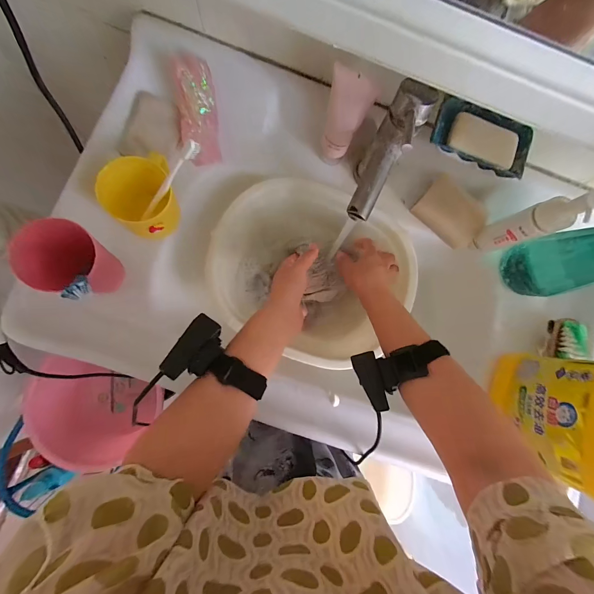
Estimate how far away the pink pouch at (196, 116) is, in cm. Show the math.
Edges: (189, 53), (204, 165)
Actual size ≈ 16.5 cm
Apparent size = √((204 - 189)² + (165 - 53)²) = 113 px
Focal length ≈ 290 px
Distance = focal length × actual size / apparent size = 290 × 16.5 / 113 = 42.3 cm
